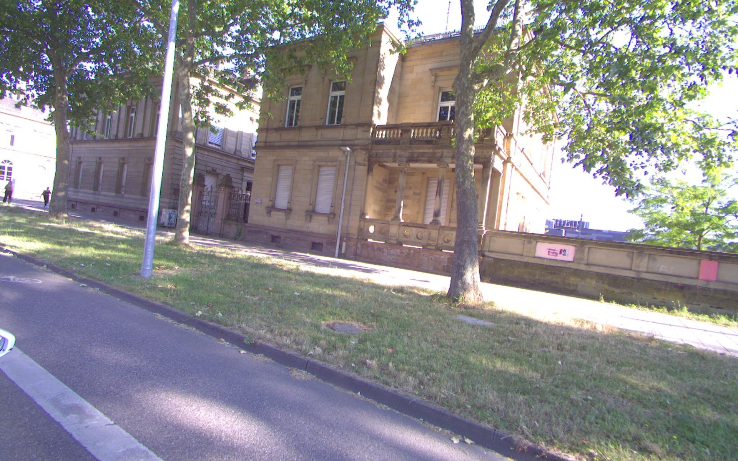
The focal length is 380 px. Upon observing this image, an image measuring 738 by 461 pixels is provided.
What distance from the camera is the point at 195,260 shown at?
996 cm

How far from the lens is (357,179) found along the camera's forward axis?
16.1 metres

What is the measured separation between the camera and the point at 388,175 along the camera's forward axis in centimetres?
1750

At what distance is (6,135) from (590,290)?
7205cm

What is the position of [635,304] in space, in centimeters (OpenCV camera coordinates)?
(763, 178, 1094)

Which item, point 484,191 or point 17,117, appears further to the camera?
point 17,117

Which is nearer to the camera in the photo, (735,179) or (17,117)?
(735,179)

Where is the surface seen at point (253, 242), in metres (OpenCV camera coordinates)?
(-5.90, 0.06, 19.17)

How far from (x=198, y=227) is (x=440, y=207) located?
48.9ft

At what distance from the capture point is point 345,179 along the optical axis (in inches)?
643

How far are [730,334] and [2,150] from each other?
68768 mm

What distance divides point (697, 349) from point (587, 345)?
2.22m

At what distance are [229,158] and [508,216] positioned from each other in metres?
19.7

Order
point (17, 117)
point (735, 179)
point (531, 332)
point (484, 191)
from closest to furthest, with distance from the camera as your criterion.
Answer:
point (531, 332)
point (484, 191)
point (735, 179)
point (17, 117)

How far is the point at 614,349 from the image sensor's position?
576cm

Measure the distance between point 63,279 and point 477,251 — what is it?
8.25 meters

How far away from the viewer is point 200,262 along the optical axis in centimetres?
995

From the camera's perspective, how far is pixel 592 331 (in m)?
6.77

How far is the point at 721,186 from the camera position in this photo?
50.4 ft

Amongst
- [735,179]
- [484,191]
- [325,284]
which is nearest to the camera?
[325,284]

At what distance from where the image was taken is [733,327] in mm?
9057

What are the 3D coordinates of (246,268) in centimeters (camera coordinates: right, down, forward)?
(-317, 69, 972)

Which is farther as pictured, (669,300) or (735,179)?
(735,179)
